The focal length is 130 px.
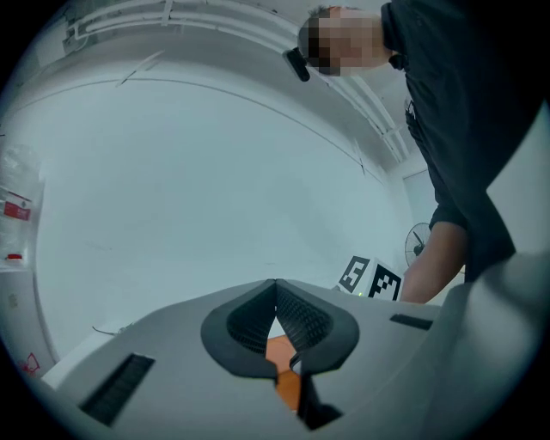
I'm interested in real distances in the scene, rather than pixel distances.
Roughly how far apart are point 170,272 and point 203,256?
143mm

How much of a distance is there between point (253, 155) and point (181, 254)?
1.885 feet

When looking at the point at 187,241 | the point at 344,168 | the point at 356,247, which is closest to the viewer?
the point at 187,241

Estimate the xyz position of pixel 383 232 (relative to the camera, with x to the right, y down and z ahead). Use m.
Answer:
(1.294, 0.160, 1.281)

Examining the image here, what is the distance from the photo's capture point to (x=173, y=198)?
0.44 meters

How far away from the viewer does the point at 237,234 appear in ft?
1.77

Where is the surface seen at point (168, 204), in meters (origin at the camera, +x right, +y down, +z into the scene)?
(-0.425, -0.059, 0.427)

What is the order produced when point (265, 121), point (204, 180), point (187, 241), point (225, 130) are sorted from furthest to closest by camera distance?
point (265, 121) > point (225, 130) > point (204, 180) > point (187, 241)

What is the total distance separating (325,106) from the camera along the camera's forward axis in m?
1.24

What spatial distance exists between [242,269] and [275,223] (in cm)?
26.4

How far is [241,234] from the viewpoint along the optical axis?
21.48 inches

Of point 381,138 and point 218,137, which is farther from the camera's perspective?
point 381,138

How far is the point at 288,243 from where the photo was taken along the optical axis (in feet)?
2.11

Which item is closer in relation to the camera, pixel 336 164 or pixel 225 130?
pixel 225 130

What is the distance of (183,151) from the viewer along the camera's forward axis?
48.1 centimetres

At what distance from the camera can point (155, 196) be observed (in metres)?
0.41

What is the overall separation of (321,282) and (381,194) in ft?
5.05

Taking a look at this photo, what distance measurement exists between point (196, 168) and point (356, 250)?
117.4 cm

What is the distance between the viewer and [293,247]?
0.65 meters

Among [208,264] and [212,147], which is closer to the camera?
[208,264]

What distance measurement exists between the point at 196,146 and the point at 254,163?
0.30m

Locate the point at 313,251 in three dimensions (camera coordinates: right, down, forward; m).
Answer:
(0.216, 0.184, 0.709)

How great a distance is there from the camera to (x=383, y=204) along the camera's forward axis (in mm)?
1431
